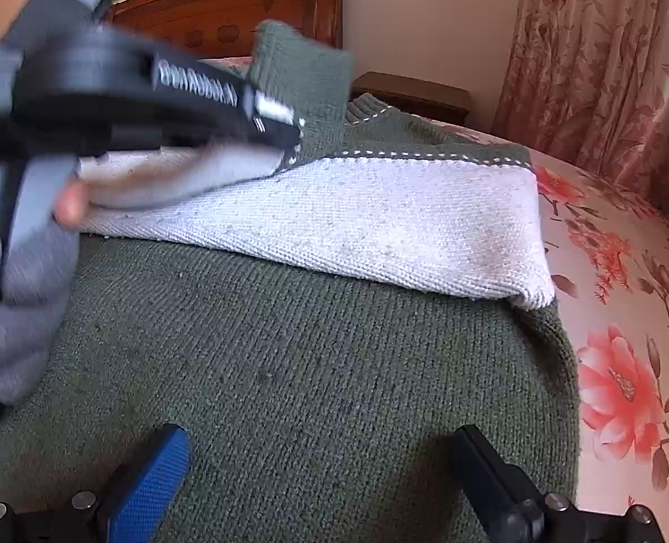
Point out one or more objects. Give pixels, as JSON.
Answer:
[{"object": "white band", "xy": [383, 222]}, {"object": "floral bedspread", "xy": [655, 358]}]

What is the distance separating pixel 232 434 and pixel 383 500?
0.182 feet

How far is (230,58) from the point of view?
1130mm

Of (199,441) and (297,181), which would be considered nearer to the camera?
(199,441)

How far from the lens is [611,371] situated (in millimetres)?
135

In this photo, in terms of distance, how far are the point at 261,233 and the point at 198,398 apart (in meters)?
0.085

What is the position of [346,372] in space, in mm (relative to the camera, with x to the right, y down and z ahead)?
(4, 37, 124)

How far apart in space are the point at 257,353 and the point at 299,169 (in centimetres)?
12.1

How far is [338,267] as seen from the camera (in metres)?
0.157

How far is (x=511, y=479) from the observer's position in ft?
0.225

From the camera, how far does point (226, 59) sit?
3.582ft

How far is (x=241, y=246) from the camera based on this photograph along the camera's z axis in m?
0.167

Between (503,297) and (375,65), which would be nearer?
(503,297)

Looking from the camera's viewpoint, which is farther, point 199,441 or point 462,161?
point 462,161

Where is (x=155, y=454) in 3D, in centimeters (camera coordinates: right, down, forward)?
(-5.1, 5.0, 7.9)

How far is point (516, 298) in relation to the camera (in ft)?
0.447

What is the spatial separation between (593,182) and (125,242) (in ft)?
1.434

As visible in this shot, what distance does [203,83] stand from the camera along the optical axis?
9.1 cm
